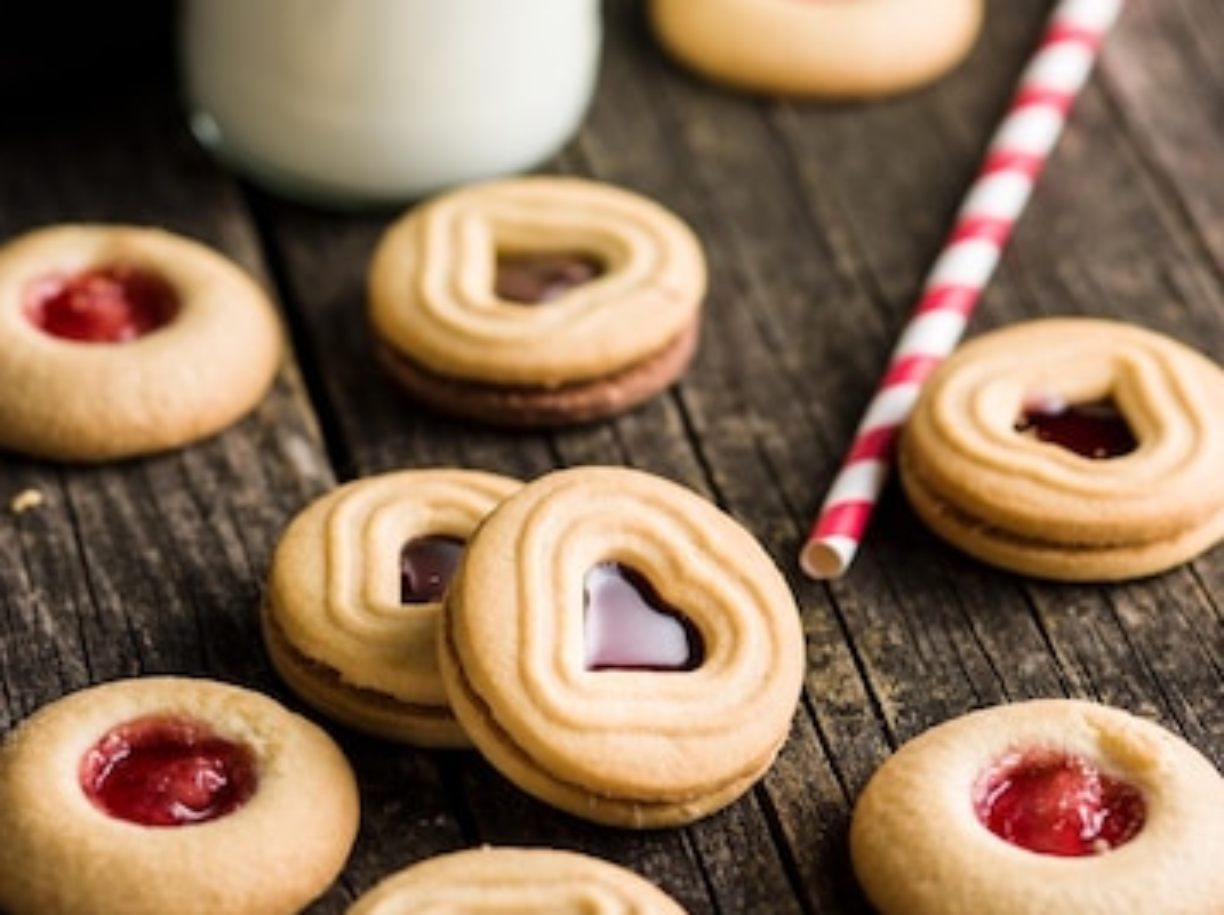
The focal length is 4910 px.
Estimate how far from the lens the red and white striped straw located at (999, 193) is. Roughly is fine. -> Estimated at 30 in.
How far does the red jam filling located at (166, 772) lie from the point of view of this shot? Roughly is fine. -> Its depth is about 25 in.
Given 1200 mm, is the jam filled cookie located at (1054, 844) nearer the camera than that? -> yes
